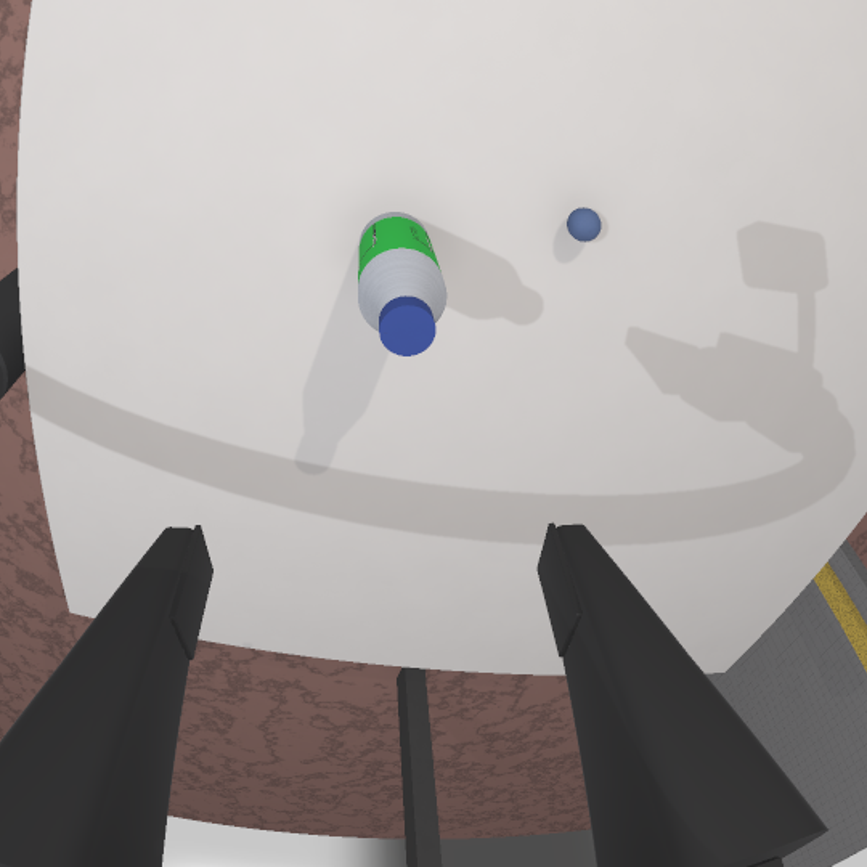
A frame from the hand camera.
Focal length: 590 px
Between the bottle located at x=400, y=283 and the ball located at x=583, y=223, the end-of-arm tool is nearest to the bottle.
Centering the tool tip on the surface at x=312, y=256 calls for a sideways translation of 1.9 inches to the left.
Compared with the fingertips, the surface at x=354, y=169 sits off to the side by 0.6 inches to the left.
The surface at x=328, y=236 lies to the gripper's left.
